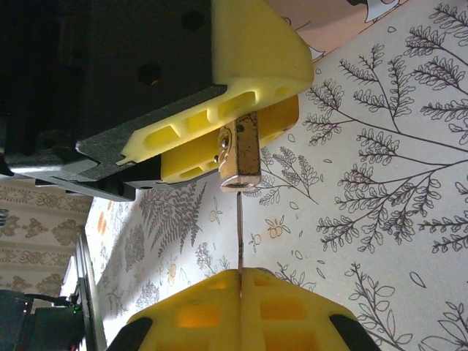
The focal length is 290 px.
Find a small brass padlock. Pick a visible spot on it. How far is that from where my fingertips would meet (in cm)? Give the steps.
Where the fingertips would meet: pixel (239, 284), depth ≈ 9.3 cm
Small brass padlock: pixel (241, 158), depth ≈ 8.7 cm
Ahead = object depth - fingertip depth = 8.7 - 9.3 = -0.6 cm
Right of the fingertips ≈ 0.0 cm
Down from the fingertips ≈ -4.1 cm
Distance = √(ahead² + right² + down²) = √((-0.6)² + 0.0² + (-4.1)²) = 4.1 cm
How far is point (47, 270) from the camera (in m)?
0.683
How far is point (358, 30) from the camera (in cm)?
13.1
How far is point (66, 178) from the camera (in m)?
0.084
